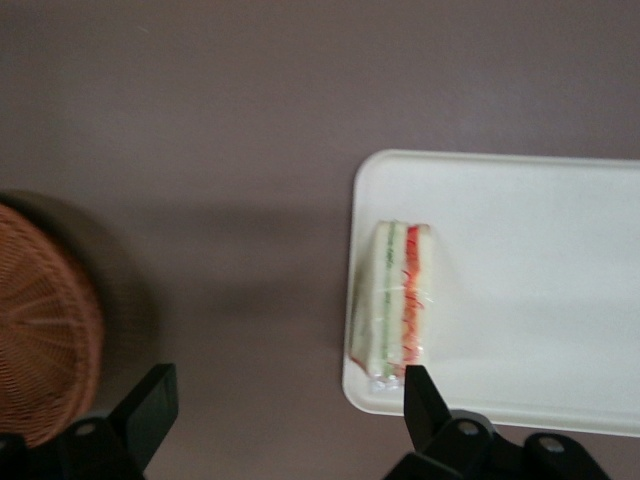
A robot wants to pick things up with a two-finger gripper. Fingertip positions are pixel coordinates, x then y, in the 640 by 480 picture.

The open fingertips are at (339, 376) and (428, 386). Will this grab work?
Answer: No

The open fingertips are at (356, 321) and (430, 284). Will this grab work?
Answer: No

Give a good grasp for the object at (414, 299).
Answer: [[353, 292], [432, 313]]

